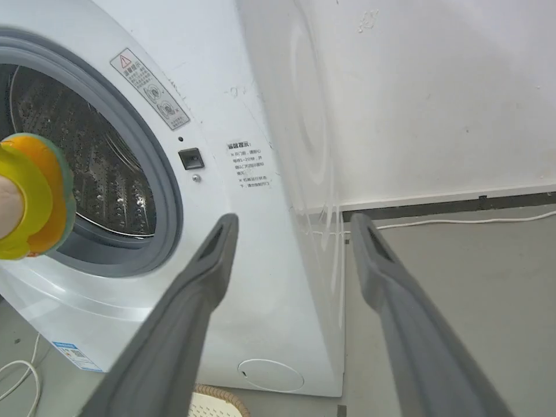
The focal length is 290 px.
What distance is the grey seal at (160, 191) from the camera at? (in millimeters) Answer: 329 millimeters
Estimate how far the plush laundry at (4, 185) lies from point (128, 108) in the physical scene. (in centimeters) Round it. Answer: 14 centimeters
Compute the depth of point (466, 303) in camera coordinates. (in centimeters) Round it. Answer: 59 centimeters
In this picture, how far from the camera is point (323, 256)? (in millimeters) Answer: 419 millimeters
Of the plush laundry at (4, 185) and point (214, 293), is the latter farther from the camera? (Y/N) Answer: N
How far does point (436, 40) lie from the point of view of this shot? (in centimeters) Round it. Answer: 60 centimeters
